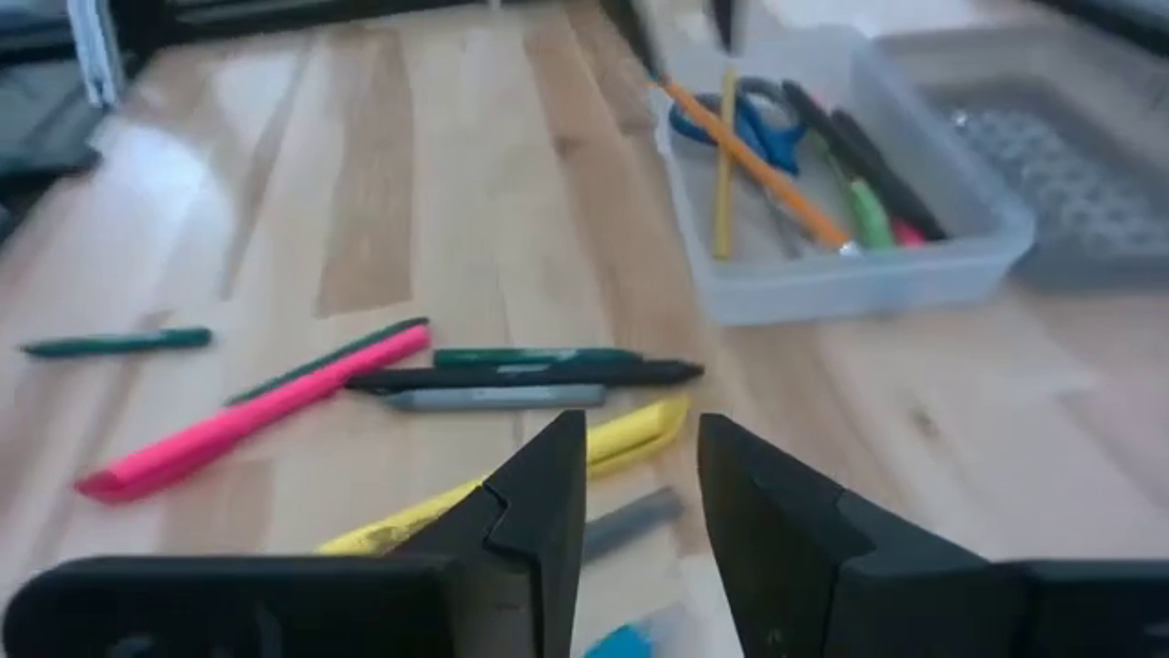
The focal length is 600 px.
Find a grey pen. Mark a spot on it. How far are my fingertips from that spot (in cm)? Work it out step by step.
Where the fingertips would meet: pixel (646, 435), depth ≈ 10.9 cm
Grey pen: pixel (570, 395), depth ≈ 23.0 cm
Forward = object depth − fingertip depth = 23.0 − 10.9 = 12.1 cm
Right of the fingertips ≈ -1.7 cm
Down from the fingertips ≈ 0.5 cm
Total distance = √(forward² + right² + down²) = √(12.1² + (-1.7)² + 0.5²) = 12.2 cm
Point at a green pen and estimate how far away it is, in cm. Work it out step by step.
Position in the image: (192, 337)
Edges: (24, 350), (210, 336)
Size in the image = √((210 − 24)² + (350 − 336)²) = 187 px
True size ≈ 8.7 cm
Distance from the camera = focal length × true size / size in the image = 600 × 8.7 / 187 = 27.9 cm
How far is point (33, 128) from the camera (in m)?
0.418
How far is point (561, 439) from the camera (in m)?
0.092
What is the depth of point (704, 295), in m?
0.244
